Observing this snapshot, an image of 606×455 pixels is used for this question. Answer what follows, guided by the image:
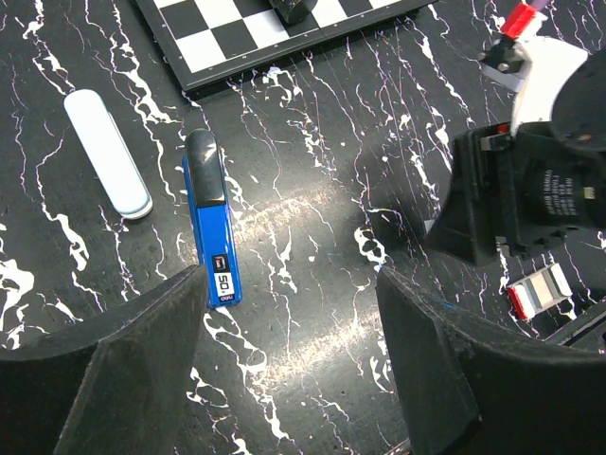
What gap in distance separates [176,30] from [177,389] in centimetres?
34.5

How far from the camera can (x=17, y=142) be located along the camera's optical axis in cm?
32.1

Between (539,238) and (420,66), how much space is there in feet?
0.85

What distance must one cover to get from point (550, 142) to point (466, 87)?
243mm

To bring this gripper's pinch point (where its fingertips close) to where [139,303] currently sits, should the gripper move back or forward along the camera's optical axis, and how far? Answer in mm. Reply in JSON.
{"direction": "back", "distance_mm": 50}

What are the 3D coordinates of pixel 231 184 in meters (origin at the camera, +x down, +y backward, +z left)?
(-0.044, -0.357, 0.062)

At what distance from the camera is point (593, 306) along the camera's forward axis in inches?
16.86

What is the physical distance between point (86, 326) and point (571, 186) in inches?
10.26

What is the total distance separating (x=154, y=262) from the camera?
1.081 feet

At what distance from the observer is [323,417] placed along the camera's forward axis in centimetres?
33.9

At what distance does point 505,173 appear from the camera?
0.822 feet

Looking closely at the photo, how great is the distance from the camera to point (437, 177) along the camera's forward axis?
410mm

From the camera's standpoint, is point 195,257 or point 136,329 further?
point 195,257

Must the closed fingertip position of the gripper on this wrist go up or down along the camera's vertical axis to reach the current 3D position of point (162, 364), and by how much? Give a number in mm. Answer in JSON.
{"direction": "down", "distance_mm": 17}

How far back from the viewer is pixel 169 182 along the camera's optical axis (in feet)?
1.13

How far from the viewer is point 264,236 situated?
1.167 ft

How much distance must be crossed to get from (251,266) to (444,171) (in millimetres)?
240

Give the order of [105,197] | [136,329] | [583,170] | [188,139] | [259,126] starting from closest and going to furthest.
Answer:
1. [136,329]
2. [583,170]
3. [188,139]
4. [105,197]
5. [259,126]

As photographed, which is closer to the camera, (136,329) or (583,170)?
(136,329)

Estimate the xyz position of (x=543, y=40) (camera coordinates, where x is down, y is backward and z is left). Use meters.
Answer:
(-0.126, -0.242, -0.164)

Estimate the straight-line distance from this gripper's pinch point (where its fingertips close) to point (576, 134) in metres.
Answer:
0.14

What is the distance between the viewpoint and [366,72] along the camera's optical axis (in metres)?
0.41

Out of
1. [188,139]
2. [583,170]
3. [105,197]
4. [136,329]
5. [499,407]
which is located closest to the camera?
[499,407]

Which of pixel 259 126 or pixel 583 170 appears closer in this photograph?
pixel 583 170

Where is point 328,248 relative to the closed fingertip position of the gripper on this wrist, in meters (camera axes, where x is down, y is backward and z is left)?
(0.000, -0.218, -0.033)

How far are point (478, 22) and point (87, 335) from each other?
55.2 centimetres

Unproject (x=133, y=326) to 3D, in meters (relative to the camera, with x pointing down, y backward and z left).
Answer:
(0.022, -0.084, 0.037)
